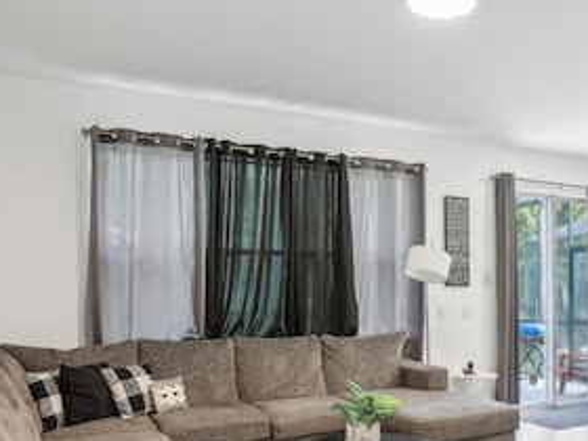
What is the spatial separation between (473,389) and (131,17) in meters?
3.86

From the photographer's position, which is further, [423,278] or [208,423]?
[423,278]

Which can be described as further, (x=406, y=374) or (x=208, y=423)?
(x=406, y=374)

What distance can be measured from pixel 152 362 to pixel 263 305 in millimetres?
940

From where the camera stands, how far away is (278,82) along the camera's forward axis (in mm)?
4758

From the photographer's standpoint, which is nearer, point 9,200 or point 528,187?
point 9,200

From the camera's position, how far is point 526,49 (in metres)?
3.82

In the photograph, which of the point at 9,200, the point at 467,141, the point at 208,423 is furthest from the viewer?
the point at 467,141

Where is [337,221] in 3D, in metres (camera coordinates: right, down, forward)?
(0.37, 0.01, 5.48)

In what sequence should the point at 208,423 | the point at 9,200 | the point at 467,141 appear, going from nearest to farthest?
the point at 208,423 < the point at 9,200 < the point at 467,141

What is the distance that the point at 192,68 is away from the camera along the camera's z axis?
456 centimetres

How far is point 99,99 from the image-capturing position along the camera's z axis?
5.14 meters

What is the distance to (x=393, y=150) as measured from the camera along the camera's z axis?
19.4 ft

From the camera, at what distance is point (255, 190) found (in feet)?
17.4

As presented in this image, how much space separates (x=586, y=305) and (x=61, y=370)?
5.19m

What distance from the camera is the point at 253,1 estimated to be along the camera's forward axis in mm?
3454

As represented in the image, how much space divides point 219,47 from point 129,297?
1918 mm

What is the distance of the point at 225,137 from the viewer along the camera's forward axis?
5.39m

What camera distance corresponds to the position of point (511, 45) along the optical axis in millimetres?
3770

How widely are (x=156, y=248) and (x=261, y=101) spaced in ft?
4.42

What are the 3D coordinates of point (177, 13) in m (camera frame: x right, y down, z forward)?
(-0.56, -1.04, 3.68)

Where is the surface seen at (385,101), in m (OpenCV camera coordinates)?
(0.71, -0.89, 5.08)

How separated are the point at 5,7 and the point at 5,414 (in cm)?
207
